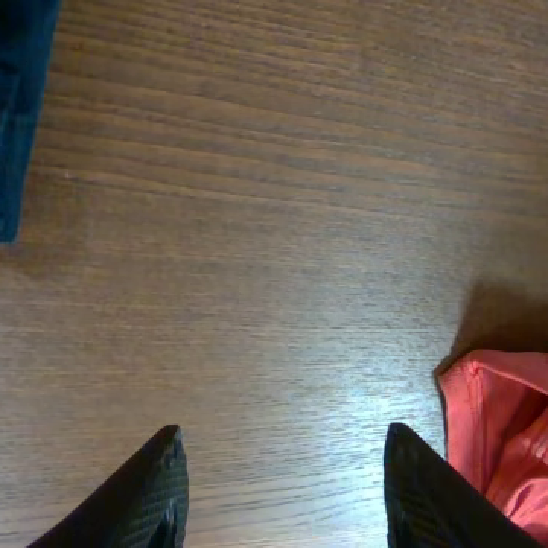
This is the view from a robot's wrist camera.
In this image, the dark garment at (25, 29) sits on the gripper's left.
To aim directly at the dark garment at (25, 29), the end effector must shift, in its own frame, up.
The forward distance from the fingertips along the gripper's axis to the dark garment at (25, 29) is 3in.
